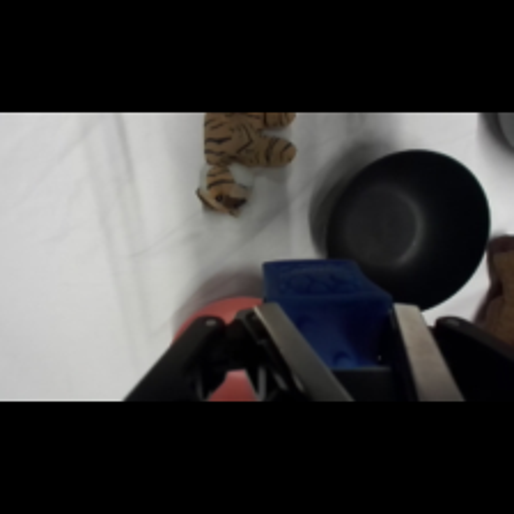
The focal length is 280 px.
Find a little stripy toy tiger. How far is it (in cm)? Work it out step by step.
Location: (244, 154)
Edge pixels: (207, 164), (287, 164)
Span in pixels = 287 - 207 = 80 px
Physical span ~ 8.6 cm
Depth = focal length * physical span / span in pixels = 280 * 8.6 / 80 = 30.1 cm
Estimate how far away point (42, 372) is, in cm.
37.3
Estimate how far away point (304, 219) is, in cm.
34.4
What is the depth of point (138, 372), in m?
0.380
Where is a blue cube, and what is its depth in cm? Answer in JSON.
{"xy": [326, 308], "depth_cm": 11.9}
